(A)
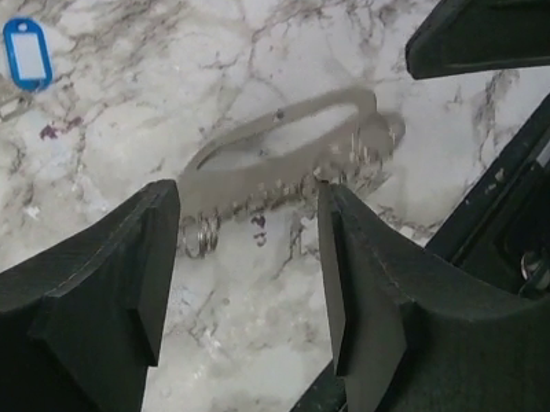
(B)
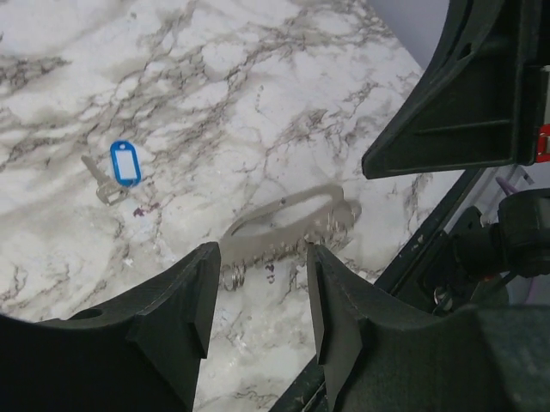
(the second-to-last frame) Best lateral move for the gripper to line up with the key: left.
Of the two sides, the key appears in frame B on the left.
